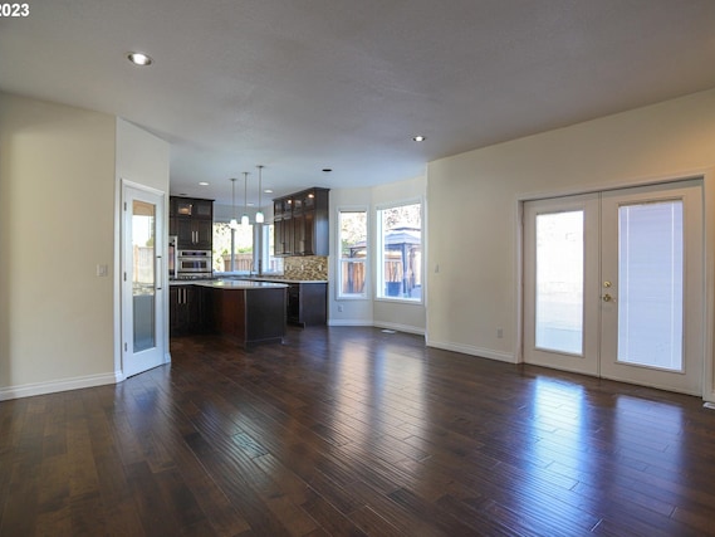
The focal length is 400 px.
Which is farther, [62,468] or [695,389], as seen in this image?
[695,389]

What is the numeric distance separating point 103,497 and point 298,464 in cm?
103

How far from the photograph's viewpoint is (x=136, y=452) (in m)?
2.68

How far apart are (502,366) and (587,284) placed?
137 centimetres

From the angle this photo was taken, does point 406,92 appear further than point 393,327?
No

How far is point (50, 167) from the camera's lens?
3973 millimetres

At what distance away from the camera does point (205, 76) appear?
10.8ft

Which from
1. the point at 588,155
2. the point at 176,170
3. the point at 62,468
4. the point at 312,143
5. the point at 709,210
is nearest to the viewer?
the point at 62,468

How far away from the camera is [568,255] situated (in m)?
4.52

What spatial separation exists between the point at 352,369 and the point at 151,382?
2155 millimetres

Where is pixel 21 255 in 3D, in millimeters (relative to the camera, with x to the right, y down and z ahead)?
(-3141, -119, 3862)

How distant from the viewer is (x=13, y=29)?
8.88 ft

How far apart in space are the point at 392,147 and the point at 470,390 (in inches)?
127

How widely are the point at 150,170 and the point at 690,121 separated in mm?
5659

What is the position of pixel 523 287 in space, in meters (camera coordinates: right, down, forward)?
(2.11, 0.24, 4.93)

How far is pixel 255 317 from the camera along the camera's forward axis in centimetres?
605

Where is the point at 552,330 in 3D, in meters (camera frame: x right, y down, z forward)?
(2.35, 0.74, 4.68)

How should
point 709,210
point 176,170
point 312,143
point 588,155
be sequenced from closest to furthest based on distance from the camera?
1. point 709,210
2. point 588,155
3. point 312,143
4. point 176,170

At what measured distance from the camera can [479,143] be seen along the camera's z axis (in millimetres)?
5052

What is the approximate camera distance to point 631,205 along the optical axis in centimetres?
398

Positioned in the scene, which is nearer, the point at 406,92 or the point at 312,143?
the point at 406,92

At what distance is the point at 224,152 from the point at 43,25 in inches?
116

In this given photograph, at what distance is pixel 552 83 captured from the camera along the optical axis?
3304mm
